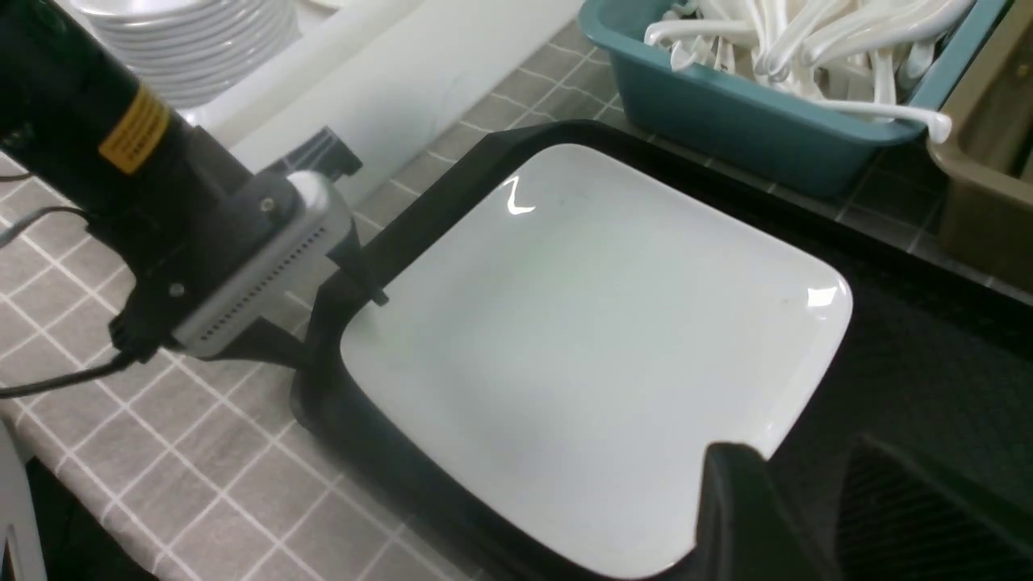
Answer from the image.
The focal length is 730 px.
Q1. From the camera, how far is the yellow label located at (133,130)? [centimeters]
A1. approx. 28.0 centimeters

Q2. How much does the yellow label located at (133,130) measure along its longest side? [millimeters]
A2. approx. 32 millimeters

